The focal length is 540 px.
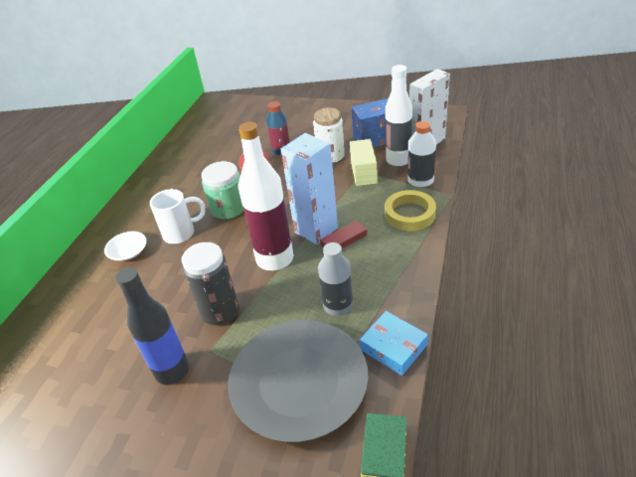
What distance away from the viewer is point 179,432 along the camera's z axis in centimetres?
82.4

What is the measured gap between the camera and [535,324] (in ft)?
6.357

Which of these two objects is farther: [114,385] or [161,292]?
[161,292]

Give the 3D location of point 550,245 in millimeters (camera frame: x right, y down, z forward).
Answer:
(953, 31, 2219)

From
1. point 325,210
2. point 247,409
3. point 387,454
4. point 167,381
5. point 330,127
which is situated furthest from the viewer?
point 330,127

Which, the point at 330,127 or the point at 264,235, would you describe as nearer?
the point at 264,235

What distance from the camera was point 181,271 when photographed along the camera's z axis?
42.73 inches

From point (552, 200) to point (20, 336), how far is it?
217.6 cm

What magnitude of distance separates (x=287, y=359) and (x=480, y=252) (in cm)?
151.7

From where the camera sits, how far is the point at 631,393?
1.709 metres

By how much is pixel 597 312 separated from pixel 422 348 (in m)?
1.356

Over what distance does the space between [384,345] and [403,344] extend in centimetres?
3.2

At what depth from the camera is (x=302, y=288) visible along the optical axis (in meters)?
1.019

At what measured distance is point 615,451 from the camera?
5.181ft

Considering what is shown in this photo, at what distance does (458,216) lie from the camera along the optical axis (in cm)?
240.7

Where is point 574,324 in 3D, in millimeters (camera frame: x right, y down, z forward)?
(914, 306, 1922)

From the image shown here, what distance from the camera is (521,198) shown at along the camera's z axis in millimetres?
2458
